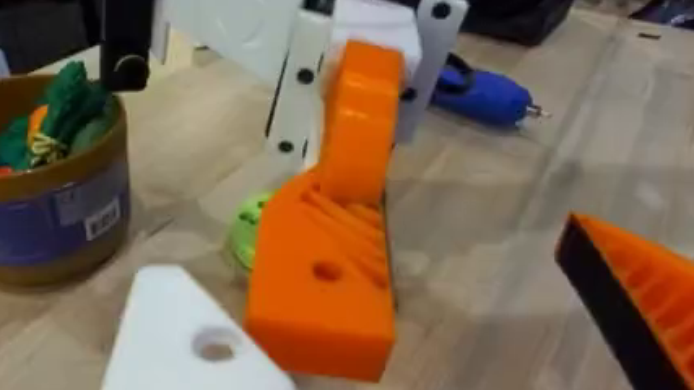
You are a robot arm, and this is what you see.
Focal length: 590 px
(1) Which lies at the greater depth: pixel (676, 385) or pixel (34, 51)?
Solution: Pixel (34, 51), I'd say.
(2) I'm trying to tell which is farther from the camera, pixel (460, 140) or pixel (477, 239).
Solution: Pixel (460, 140), I'd say.
(3) Quick check: how far is pixel (477, 239) from pixel (460, 140)?
Solution: Close to 15 cm.
(4) What's the distance between pixel (112, 296) and pixel (93, 174)?
Solution: It comes to 9 cm.
(5) From this vantage point, how far off is pixel (112, 296)?
Solution: I'd say 38 cm.
(6) camera to pixel (561, 148) distance pls
Solution: Roughly 58 cm from the viewpoint.
(7) Camera distance of pixel (93, 174)?
Solution: Close to 35 cm.
(8) How much distance lies between pixel (676, 385) and pixel (34, 51), point to point?
Solution: Best guess: 319 cm.
